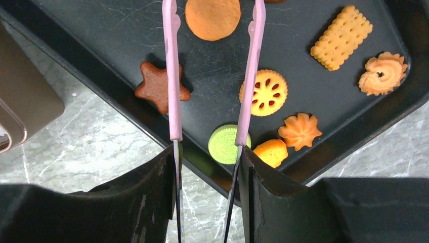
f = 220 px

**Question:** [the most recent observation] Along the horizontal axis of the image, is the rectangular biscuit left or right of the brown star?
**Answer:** Right

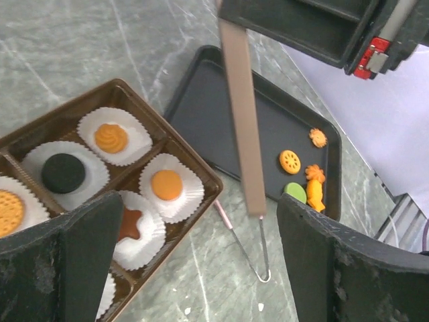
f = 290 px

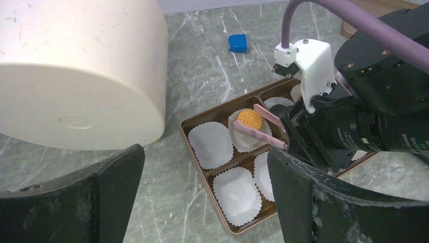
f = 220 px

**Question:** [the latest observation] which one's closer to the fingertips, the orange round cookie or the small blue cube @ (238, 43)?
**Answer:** The orange round cookie

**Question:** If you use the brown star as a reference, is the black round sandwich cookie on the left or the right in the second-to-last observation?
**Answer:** Left

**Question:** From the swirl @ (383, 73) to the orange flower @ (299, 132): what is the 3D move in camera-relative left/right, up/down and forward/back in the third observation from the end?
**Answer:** 7.9 cm left / 5.8 cm down / 1.0 cm forward

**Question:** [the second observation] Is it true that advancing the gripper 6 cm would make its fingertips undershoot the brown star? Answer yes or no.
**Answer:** Yes

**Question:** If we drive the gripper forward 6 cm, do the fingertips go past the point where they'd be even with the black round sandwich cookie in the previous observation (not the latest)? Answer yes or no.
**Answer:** No

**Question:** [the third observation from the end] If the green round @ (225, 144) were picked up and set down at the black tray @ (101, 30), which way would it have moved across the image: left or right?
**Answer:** Left

